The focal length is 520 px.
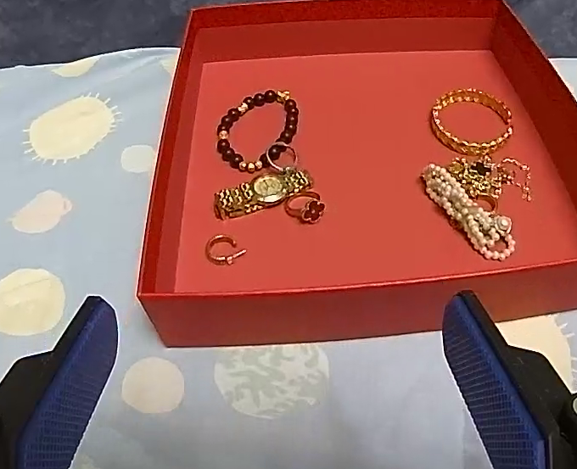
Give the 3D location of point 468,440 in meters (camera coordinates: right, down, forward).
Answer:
(0.079, 0.094, 0.213)

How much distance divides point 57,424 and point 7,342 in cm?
19.4

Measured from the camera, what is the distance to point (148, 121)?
0.344 m

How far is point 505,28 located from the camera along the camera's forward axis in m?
0.350

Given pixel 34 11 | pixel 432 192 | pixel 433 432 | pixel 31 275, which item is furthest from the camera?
pixel 34 11

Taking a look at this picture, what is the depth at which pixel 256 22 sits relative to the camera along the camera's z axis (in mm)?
362

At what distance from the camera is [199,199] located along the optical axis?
0.304 meters

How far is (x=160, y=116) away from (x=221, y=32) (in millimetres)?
81

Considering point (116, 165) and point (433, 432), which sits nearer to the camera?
point (433, 432)

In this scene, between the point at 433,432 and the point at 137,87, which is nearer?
the point at 433,432

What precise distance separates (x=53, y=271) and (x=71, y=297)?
22 mm

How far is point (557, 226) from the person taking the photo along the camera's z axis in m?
0.278

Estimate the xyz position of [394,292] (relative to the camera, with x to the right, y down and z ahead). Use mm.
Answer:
(43, 24, 212)

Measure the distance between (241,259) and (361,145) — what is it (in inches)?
4.33

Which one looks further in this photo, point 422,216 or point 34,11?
point 34,11

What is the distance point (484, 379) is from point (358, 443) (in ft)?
0.446

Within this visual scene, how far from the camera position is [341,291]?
0.209 meters

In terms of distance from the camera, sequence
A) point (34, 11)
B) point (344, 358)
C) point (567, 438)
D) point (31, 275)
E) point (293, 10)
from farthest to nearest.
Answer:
point (34, 11), point (293, 10), point (31, 275), point (344, 358), point (567, 438)

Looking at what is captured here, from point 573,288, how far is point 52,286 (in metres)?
0.267

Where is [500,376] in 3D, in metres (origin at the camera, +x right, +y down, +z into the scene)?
(0.038, 0.027, 0.088)

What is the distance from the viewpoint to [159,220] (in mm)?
248

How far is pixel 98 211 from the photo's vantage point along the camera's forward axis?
0.298 m

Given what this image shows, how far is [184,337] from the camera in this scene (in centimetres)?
23.6
